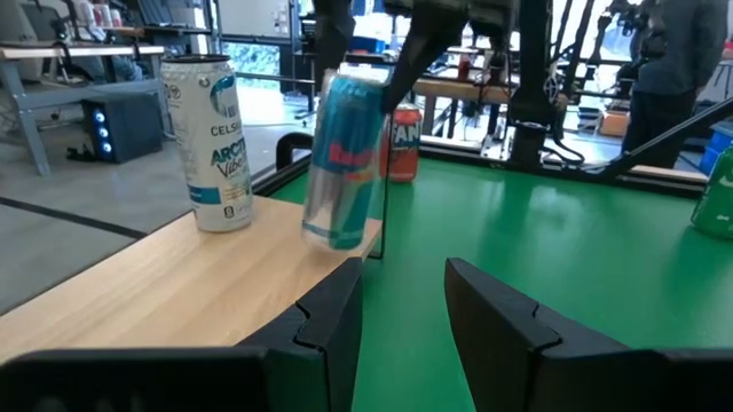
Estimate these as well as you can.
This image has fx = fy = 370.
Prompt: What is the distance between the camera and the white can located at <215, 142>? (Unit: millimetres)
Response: 324 millimetres.

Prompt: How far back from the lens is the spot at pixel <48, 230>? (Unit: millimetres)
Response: 2187 millimetres.

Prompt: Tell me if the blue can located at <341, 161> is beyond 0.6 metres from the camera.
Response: No.

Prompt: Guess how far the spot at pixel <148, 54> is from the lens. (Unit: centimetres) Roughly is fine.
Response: 373 centimetres.

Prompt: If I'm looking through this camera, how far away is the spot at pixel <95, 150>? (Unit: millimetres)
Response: 3377 millimetres.

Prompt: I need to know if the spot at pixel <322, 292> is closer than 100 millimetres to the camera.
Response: Yes.

